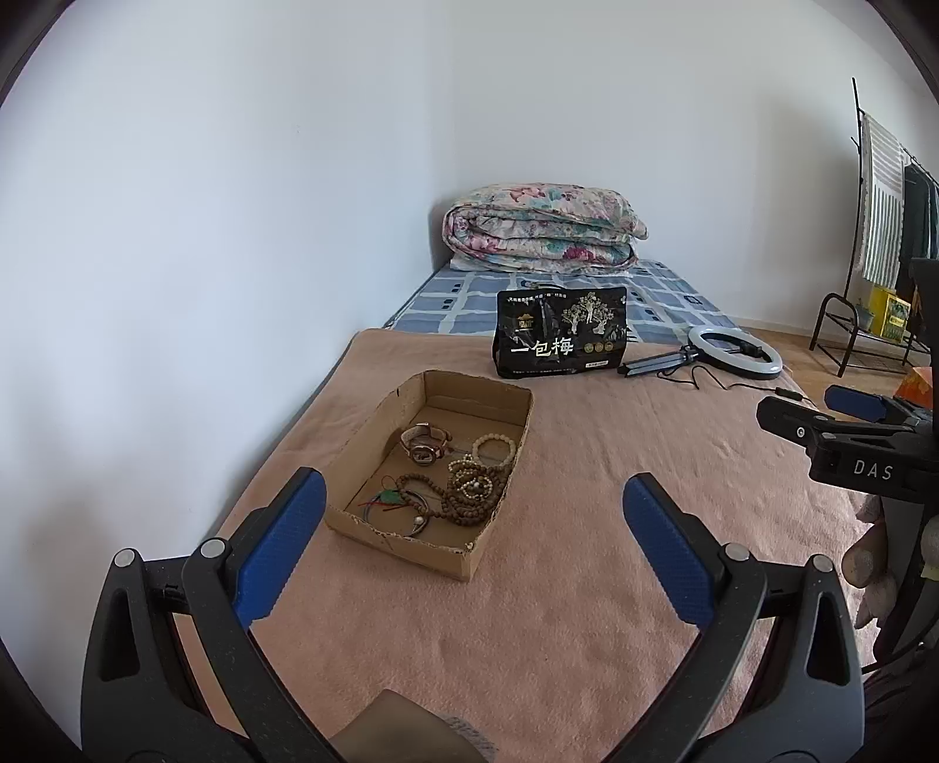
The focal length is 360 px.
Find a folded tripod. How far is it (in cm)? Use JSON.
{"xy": [659, 363], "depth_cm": 60.9}
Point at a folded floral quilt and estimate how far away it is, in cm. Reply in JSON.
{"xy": [543, 226], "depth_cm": 119.2}
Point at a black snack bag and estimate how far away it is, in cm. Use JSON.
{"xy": [560, 340], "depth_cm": 59.8}
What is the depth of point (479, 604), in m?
0.275
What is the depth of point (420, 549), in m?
0.274
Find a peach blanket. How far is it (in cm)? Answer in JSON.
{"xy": [587, 587], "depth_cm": 28.1}
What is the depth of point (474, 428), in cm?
48.7
